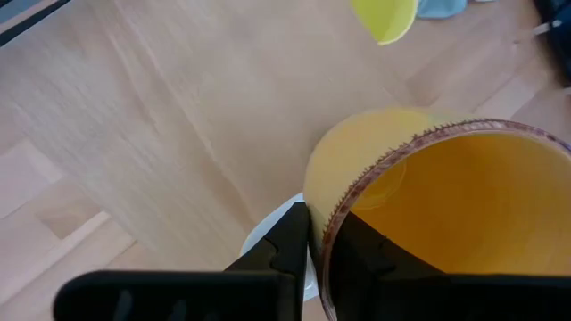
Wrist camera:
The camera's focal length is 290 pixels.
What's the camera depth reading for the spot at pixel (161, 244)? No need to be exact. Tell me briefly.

The z-distance from the camera to the spot at pixel (161, 244) is 168 mm.

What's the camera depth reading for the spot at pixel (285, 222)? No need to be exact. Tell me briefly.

The z-distance from the camera to the spot at pixel (285, 222) is 82 mm.

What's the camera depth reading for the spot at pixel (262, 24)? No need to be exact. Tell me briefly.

The z-distance from the camera to the spot at pixel (262, 24) is 175 mm.

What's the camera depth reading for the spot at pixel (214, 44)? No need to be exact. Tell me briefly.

The z-distance from the camera to the spot at pixel (214, 44) is 169 mm.

